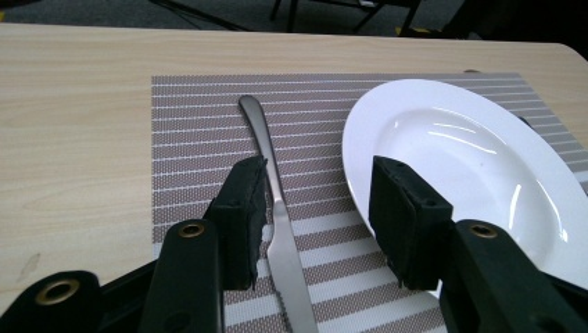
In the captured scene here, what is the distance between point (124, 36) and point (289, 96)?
16.5 cm

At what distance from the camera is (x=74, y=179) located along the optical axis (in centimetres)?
20.0

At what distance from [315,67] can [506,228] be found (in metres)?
0.228

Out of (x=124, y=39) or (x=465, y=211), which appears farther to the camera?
(x=124, y=39)

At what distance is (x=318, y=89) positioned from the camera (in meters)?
0.298

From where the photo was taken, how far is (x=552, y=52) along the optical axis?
17.94 inches

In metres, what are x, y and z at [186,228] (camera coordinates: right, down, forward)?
(-0.026, 0.015, 0.072)

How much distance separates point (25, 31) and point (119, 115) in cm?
12.6

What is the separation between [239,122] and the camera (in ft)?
0.836

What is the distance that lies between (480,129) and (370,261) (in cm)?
17.1

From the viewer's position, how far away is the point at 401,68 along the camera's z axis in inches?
13.73

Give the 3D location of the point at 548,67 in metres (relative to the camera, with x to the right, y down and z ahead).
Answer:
(0.365, -0.143, 0.428)

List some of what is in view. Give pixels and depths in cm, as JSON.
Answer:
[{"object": "striped placemat", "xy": [201, 125], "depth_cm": 24.5}, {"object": "white plate", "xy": [473, 158], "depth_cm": 27.9}]

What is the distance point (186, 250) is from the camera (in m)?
0.064

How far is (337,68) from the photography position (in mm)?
323

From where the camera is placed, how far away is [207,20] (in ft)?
4.298

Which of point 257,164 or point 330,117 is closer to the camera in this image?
point 257,164

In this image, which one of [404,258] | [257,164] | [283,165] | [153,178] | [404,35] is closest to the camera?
[404,258]
